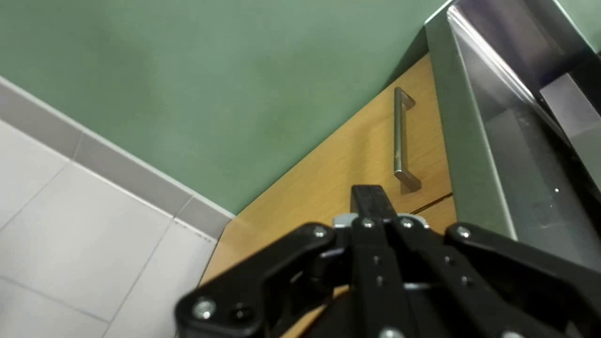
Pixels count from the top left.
(1) What distance separates the point at column 286, row 206 from the camera?
[a] 38.3 centimeters
[b] 67.2 centimeters
[c] 118.1 centimeters
Solution: [b] 67.2 centimeters
(2) Guess how far the point at column 28, row 252 is from the lens.
[a] 75.3 centimeters
[b] 145.9 centimeters
[c] 38.9 centimeters
Solution: [a] 75.3 centimeters
(3) the depth at the point at column 469, row 161?
[a] 28.9 centimeters
[b] 40.8 centimeters
[c] 57.8 centimeters
Solution: [a] 28.9 centimeters
(4) Given the point at column 584, row 155 and the point at column 197, row 248, return the one farther from the camera.
[a] the point at column 197, row 248
[b] the point at column 584, row 155
Solution: [a] the point at column 197, row 248
(5) 40 centimeters — is the point at column 87, row 280 closer than that to the camera?
[a] Yes
[b] No
Solution: [b] No
